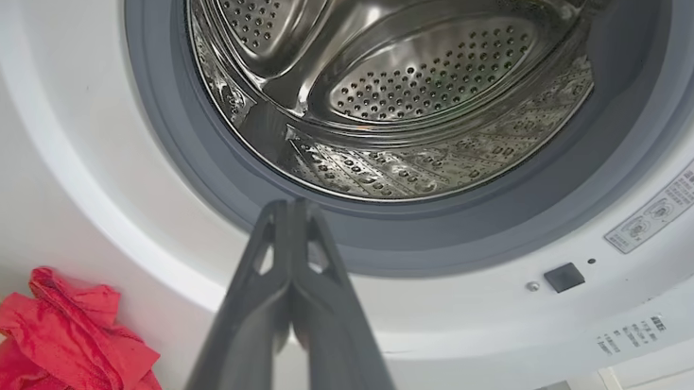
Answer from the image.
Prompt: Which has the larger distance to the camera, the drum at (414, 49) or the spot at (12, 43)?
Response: the drum at (414, 49)

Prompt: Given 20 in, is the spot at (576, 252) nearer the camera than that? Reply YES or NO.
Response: YES

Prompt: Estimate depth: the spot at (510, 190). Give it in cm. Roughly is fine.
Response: 39 cm

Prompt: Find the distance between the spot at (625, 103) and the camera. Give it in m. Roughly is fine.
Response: 0.31 m

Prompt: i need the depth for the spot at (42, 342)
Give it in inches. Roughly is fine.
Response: 14 in

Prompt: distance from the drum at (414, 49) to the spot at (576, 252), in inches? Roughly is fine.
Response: 16 in

